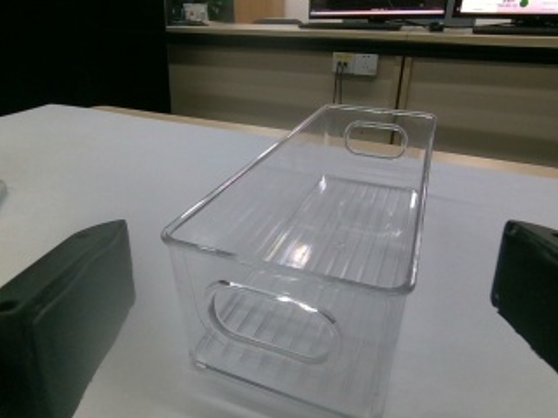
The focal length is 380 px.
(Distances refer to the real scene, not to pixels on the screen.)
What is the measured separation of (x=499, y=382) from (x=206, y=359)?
14.0 cm

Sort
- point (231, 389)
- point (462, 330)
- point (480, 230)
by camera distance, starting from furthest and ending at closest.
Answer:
point (480, 230)
point (462, 330)
point (231, 389)

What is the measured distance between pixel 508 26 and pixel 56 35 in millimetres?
1539

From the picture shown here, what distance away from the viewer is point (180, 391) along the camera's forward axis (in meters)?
0.174

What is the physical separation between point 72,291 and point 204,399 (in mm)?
127

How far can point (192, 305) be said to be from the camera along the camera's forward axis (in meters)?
0.168

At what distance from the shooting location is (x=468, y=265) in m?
0.259

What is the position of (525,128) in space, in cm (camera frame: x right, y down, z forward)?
(87.7, -28.9, 134.4)

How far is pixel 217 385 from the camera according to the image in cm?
17.6

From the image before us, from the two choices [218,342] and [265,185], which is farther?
[265,185]

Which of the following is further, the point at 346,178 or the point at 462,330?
the point at 346,178

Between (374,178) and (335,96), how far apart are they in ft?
4.073

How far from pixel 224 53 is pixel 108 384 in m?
1.627

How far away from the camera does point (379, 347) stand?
0.141 metres

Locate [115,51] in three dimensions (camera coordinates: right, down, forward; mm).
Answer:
(-510, -494, 1175)

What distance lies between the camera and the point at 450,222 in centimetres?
31.0

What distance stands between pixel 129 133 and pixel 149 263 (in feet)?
1.029

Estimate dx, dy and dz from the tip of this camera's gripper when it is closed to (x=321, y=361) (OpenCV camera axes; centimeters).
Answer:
(0.9, 5.6, 4.2)

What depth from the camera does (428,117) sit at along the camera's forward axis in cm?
32.2

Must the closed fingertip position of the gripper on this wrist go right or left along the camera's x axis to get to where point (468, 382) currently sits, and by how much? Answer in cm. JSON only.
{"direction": "right", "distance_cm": 8.1}

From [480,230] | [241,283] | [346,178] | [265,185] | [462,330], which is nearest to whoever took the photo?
[241,283]

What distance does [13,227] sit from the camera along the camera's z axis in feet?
0.981

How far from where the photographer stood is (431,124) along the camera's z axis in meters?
0.311

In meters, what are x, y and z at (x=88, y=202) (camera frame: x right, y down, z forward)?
(-0.171, -0.006, 0.337)

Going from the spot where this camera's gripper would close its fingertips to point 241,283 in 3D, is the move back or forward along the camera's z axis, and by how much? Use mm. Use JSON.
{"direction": "forward", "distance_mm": 38}

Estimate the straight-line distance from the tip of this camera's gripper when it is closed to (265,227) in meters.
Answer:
0.152

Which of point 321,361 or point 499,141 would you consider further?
point 499,141
